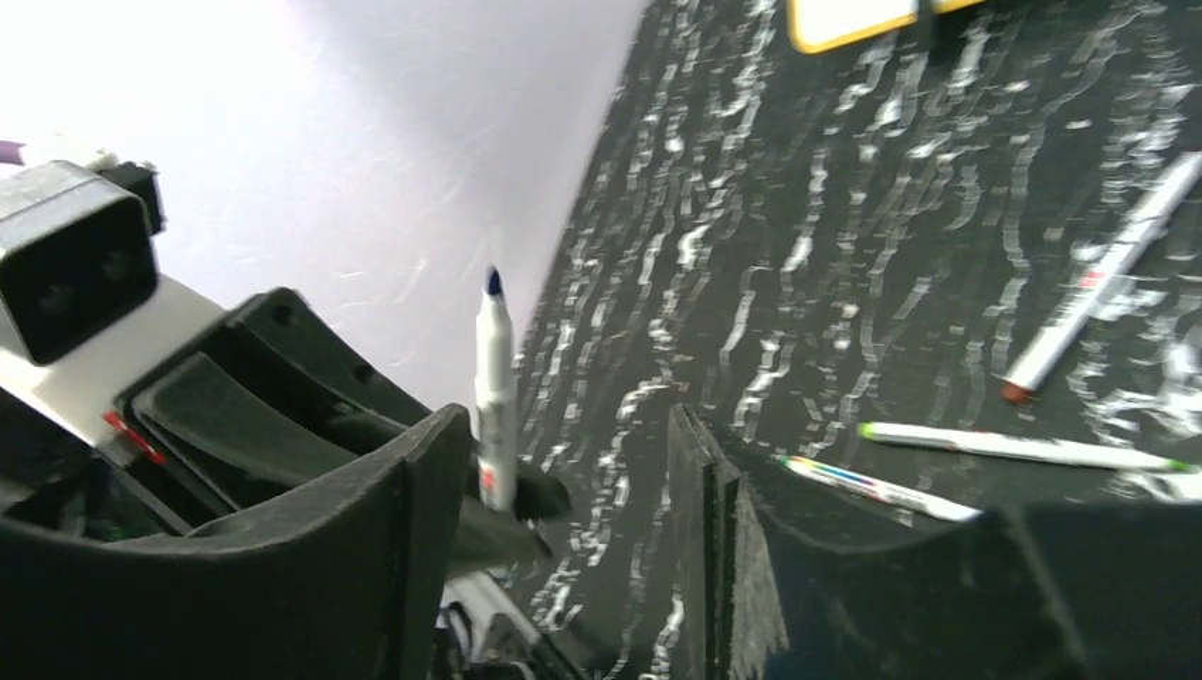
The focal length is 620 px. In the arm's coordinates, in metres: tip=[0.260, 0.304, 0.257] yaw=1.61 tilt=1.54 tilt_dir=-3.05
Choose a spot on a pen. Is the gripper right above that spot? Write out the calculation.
Pen: at (1163, 199)
Spot straight below the gripper: (1010, 574)
Error right in the image ≈ 0.120 m
Error up in the image ≈ 0.130 m
Image right, in the arm's axes = (cos(yaw), sin(yaw)) = (cos(1.61), sin(1.61)) = (-0.039, 0.999)
Image up, in the arm's axes = (-sin(yaw), cos(yaw)) = (-0.999, -0.039)
Move = error right × image right + error up × image up = 0.120 × (-0.039, 0.999) + 0.130 × (-0.999, -0.039) = (-0.135, 0.115) m
Target = tip + move = (0.260, 0.304) + (-0.135, 0.115) = (0.125, 0.419) m
Length of the move = √((-0.135)² + 0.115²) = 0.177 m
Lined up (within 0.02 m)? 0.177 ≥ 0.02, so no
